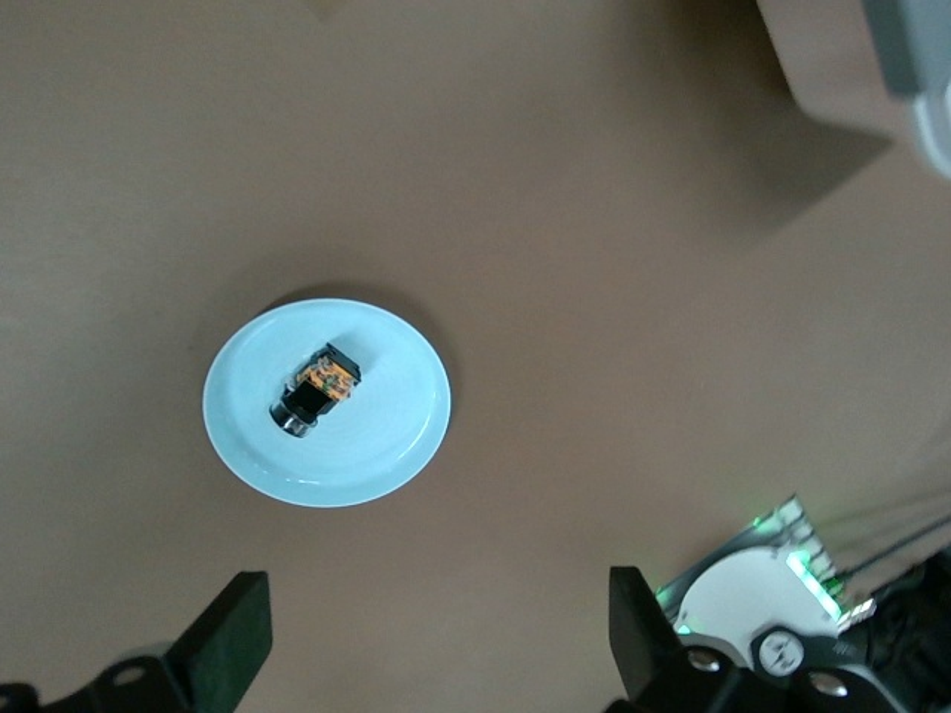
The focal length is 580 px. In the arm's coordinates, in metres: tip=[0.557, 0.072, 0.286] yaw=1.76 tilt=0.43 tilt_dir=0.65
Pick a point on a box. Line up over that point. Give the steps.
Box: pixel (892, 61)
Spot straight below the gripper: (382, 268)
Offset right in the image ≈ 0.259 m
Offset up in the image ≈ 0.130 m
Image right, in the arm's axes = (cos(yaw), sin(yaw)) = (cos(1.76), sin(1.76)) = (-0.188, 0.982)
Image up, in the arm's axes = (-sin(yaw), cos(yaw)) = (-0.982, -0.188)
Move = offset right × image right + offset up × image up = 0.259 × (-0.188, 0.982) + 0.130 × (-0.982, -0.188) = (-0.176, 0.230) m
Target = tip + move = (0.557, 0.072) + (-0.176, 0.230) = (0.381, 0.302) m
Distance to move = √((-0.176)² + 0.230²) = 0.290 m
Lined up to begin with (within 0.02 m)? 0.290 ≥ 0.02, so no
